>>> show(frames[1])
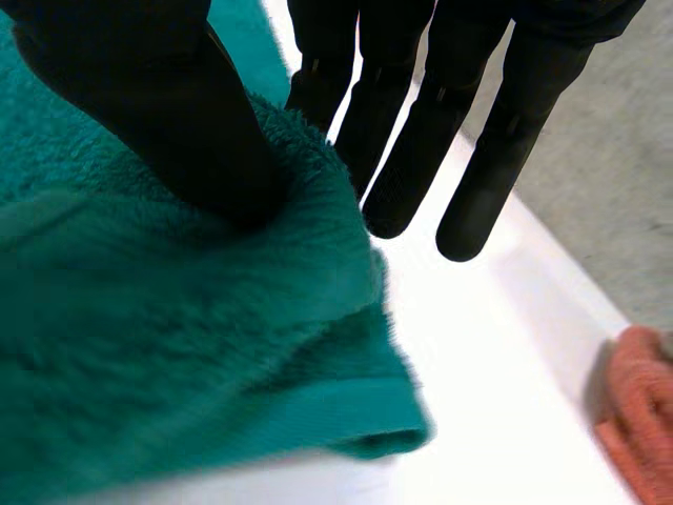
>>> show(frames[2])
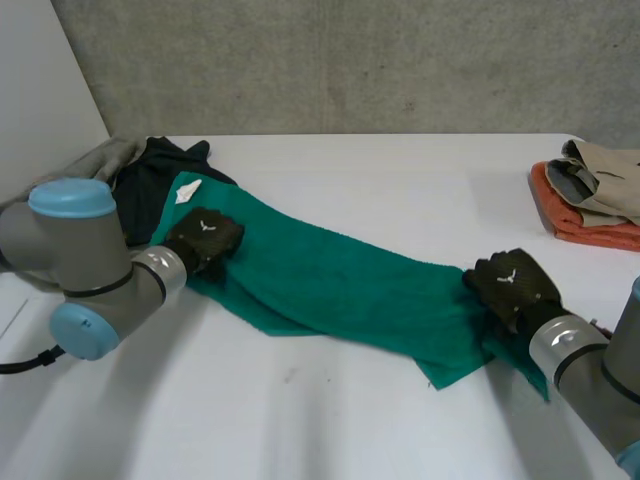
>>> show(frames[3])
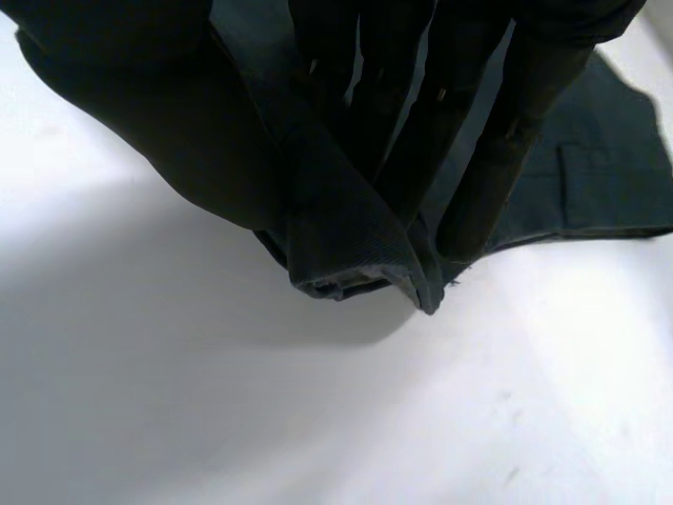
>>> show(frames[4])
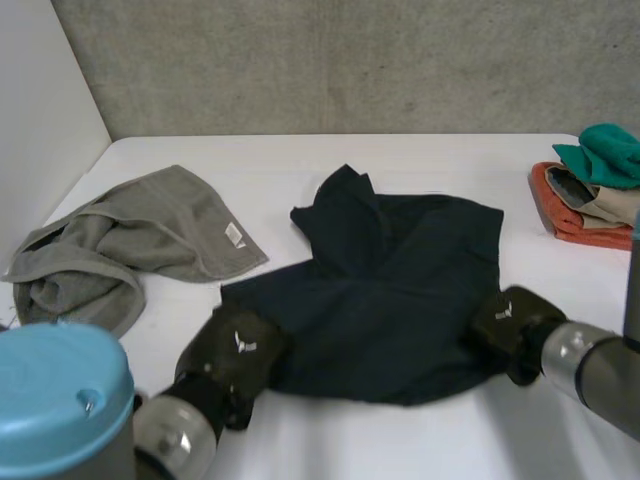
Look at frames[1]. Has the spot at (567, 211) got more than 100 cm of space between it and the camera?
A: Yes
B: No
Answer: B
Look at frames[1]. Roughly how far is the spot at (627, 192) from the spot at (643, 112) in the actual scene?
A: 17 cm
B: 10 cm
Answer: B
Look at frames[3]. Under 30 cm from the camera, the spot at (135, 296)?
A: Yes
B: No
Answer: A
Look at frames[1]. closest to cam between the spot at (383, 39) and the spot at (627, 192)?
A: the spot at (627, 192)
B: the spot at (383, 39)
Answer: B
